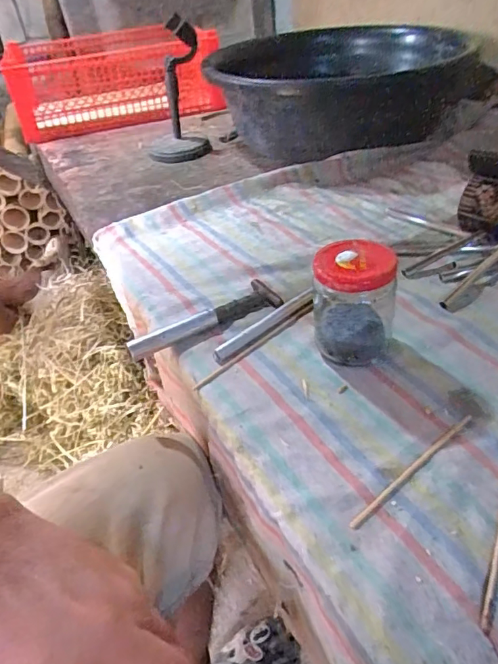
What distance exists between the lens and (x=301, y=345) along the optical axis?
1.499ft

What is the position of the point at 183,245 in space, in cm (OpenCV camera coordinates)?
(-8.4, -10.9, 62.6)

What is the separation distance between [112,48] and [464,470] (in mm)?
1040

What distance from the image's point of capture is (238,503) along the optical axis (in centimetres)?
40.7

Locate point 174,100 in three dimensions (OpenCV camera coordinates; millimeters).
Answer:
(-162, -507, 1082)

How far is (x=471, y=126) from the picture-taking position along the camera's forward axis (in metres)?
0.74

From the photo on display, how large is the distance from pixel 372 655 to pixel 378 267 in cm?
25.1

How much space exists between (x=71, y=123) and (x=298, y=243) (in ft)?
2.33

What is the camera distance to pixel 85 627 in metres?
0.20

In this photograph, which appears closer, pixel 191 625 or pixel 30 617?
pixel 30 617

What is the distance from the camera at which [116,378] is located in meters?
1.00

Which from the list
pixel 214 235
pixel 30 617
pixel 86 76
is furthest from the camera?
pixel 86 76

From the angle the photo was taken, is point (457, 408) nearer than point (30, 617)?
No

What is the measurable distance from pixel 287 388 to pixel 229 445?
0.235 feet

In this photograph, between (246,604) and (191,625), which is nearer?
(191,625)

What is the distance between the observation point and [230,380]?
0.43 m

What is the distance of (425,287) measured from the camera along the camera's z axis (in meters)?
0.50

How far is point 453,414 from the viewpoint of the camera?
379 millimetres

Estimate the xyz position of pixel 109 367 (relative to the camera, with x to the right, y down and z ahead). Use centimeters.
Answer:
(-28.5, 7.3, 100.9)

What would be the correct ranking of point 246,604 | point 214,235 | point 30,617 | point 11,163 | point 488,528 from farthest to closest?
point 11,163, point 246,604, point 214,235, point 488,528, point 30,617

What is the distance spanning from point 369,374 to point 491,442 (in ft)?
0.34

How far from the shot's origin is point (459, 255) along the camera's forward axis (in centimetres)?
52.1

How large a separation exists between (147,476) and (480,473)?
0.25 meters
